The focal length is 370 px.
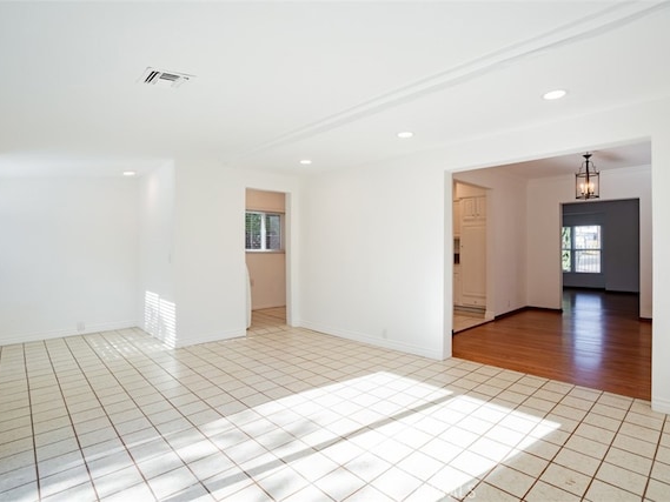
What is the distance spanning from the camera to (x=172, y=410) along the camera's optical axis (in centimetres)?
293

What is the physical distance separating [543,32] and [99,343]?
5772 millimetres

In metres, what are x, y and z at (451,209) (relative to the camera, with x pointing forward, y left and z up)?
(4.21, -1.34, 0.47)

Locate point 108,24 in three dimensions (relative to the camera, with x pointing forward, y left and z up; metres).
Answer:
(1.84, 1.08, 1.09)

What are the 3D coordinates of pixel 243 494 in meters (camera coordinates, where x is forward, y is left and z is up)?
(1.91, 0.46, -1.23)

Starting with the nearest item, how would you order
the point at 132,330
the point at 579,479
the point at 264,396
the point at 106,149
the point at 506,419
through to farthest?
the point at 579,479 < the point at 506,419 < the point at 264,396 < the point at 106,149 < the point at 132,330

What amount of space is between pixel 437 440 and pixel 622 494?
3.18 feet

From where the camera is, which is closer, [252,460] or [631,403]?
[252,460]

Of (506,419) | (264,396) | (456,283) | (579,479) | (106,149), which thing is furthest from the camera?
(456,283)

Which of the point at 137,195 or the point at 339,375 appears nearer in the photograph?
the point at 339,375

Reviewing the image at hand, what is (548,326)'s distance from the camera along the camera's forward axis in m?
5.70

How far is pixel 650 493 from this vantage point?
71.7 inches

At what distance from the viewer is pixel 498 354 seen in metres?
4.28

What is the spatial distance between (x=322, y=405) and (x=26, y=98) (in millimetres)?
3101

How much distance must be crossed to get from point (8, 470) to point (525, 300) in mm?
7608

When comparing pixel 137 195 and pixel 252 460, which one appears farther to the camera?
pixel 137 195

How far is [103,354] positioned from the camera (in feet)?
15.0

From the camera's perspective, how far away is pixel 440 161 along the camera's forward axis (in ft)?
13.4

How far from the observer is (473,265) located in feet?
22.6

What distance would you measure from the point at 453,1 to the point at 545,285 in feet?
22.1

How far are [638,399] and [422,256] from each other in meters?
2.30

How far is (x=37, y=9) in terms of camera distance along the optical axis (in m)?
1.72

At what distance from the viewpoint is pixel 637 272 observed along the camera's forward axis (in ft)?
31.1
